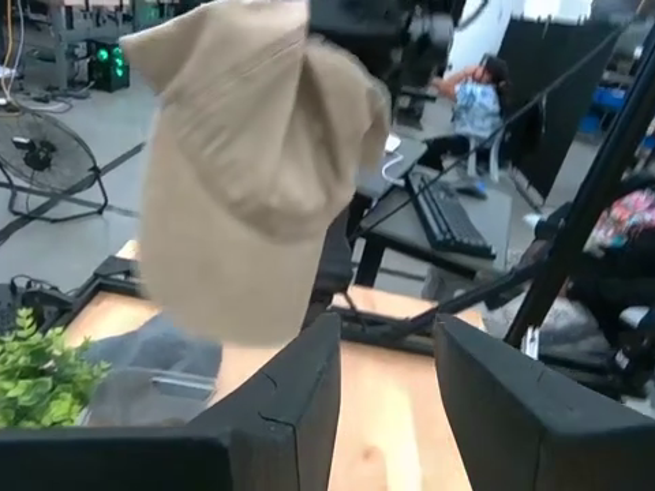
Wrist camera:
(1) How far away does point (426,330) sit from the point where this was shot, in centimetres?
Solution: around 83.0 centimetres
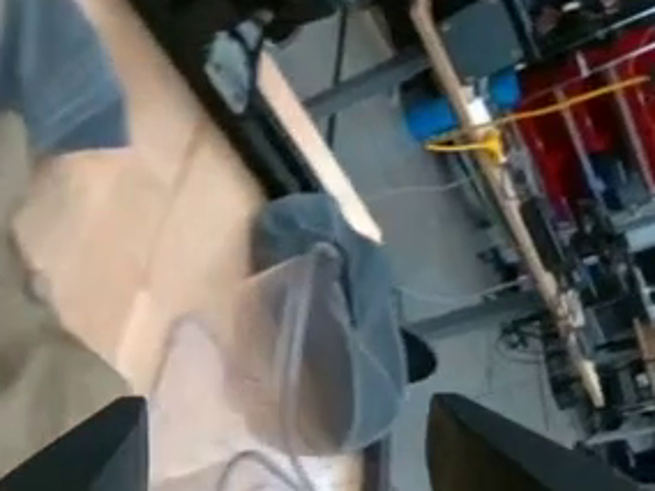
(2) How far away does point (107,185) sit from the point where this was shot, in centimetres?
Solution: around 45.5 centimetres
